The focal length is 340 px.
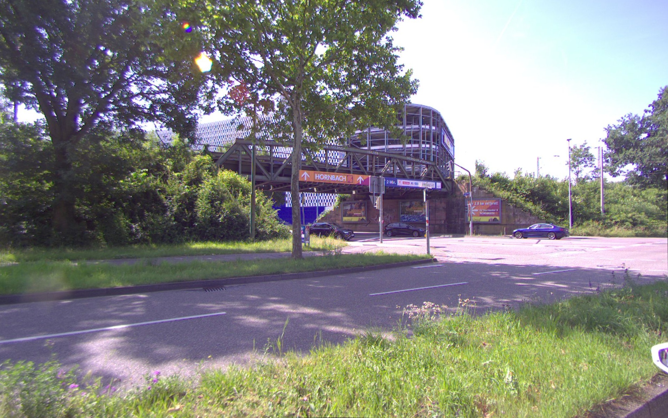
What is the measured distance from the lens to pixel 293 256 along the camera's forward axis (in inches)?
460

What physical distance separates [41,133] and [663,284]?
2367cm

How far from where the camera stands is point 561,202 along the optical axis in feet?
132

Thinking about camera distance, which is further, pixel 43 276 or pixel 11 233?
pixel 11 233

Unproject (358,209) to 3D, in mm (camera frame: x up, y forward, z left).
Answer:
(300, 47209, -3056)

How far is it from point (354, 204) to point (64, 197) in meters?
35.4

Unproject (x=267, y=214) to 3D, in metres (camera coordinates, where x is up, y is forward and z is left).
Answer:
(-0.20, 24.56, 4.96)

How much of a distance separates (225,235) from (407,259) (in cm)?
1201

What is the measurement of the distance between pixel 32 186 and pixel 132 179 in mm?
4942

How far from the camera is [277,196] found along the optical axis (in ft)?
210

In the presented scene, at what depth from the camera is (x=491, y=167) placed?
4495 centimetres

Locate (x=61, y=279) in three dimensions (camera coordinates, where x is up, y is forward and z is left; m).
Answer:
(-1.47, 7.77, 6.25)

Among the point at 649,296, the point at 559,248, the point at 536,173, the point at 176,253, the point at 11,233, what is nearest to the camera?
the point at 649,296

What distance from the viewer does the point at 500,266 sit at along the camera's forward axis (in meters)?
11.5

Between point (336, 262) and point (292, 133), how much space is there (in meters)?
4.53

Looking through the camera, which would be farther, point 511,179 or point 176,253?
point 511,179

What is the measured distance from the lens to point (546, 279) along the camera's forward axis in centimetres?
866

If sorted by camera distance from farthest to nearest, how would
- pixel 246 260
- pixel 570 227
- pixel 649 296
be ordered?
pixel 570 227, pixel 246 260, pixel 649 296

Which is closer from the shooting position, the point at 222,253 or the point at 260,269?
the point at 260,269

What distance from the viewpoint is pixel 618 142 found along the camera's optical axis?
181 ft

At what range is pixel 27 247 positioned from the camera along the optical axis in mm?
15169

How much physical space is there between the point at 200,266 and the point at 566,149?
52843 millimetres

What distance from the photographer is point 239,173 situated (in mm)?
30224
